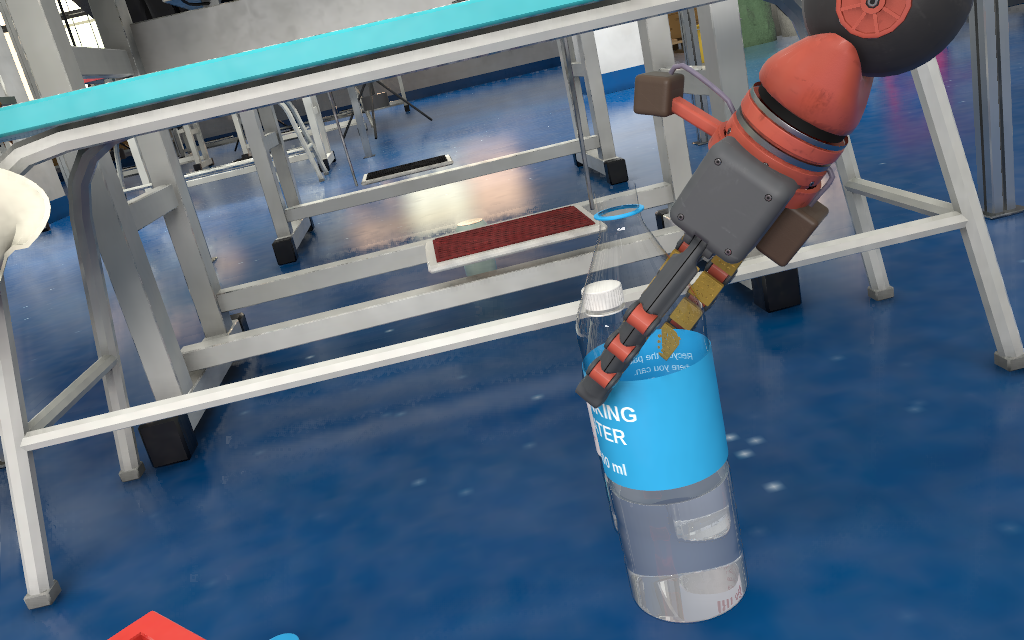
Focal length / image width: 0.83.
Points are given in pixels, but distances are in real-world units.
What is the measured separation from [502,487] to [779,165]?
0.532 metres

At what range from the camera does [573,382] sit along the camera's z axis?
1136mm

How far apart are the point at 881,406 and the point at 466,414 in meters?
0.497

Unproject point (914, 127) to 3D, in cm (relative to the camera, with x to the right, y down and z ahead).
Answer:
(106.8, -51.1, 227.0)

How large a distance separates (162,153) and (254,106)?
730 millimetres

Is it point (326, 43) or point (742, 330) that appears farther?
point (742, 330)

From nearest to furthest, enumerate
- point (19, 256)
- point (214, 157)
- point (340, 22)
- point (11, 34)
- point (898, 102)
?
point (340, 22) → point (898, 102) → point (19, 256) → point (11, 34) → point (214, 157)

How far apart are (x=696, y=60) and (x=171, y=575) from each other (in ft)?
7.561

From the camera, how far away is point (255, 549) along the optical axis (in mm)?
898

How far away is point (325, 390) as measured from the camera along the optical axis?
132.0 centimetres

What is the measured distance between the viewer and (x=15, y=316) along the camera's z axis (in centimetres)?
253.2

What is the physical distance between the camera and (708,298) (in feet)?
2.006

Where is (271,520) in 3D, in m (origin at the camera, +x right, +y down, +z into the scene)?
(-0.268, 0.223, 0.952)

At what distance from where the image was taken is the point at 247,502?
1008 millimetres

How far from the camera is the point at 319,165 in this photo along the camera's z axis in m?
4.691

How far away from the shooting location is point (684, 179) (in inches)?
61.17

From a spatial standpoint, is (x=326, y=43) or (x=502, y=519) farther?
(x=502, y=519)

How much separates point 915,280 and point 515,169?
2.089 metres

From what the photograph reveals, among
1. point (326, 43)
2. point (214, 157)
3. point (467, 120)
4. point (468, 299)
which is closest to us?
point (326, 43)

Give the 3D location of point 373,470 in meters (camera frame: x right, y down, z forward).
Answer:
(-0.164, 0.179, 1.016)

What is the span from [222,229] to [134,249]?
7.530 feet

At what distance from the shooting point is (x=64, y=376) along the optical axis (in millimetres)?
1746

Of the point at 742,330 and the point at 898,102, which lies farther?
the point at 898,102
